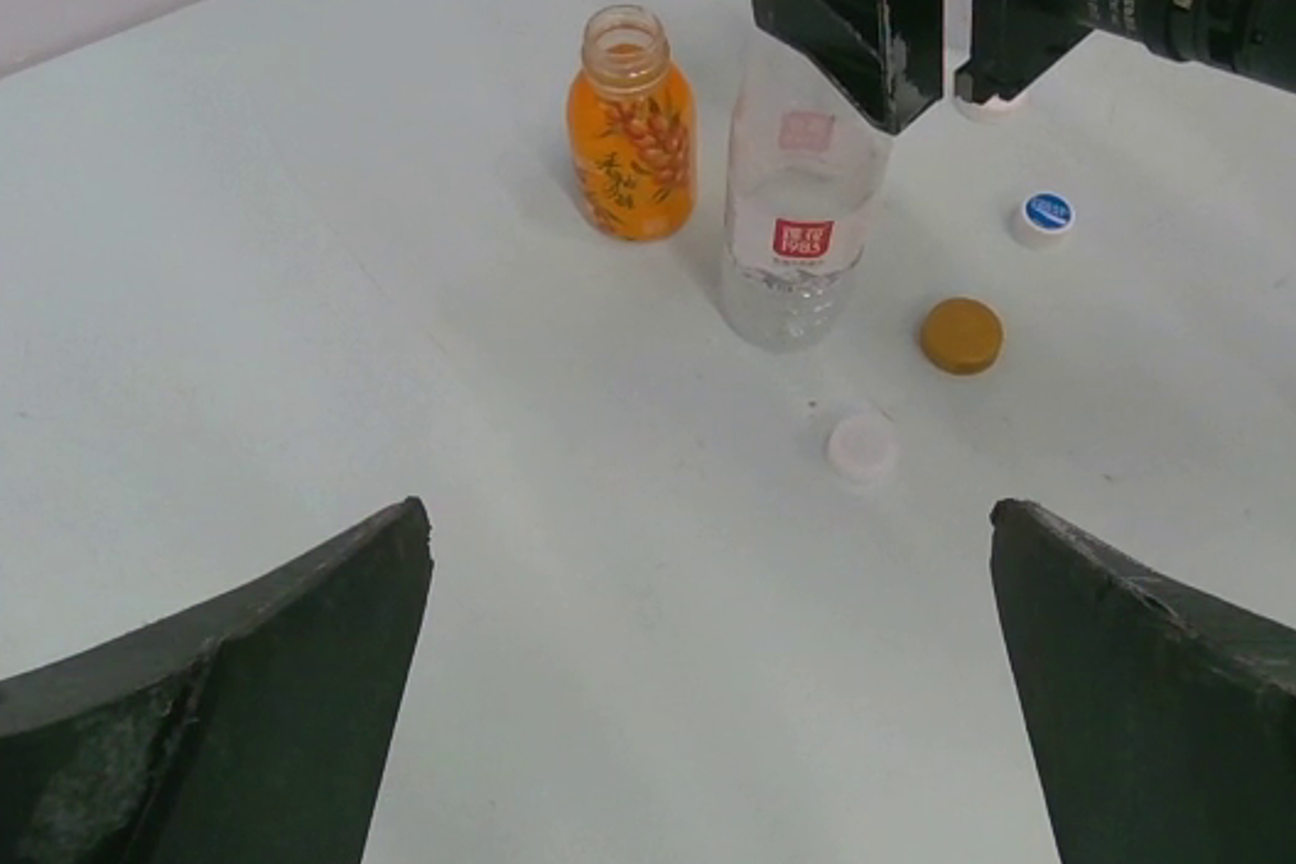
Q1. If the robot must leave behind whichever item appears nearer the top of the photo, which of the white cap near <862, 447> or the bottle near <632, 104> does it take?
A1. the white cap

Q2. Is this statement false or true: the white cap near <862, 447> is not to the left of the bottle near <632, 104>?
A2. true

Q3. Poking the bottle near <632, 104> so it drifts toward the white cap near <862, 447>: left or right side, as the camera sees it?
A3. left

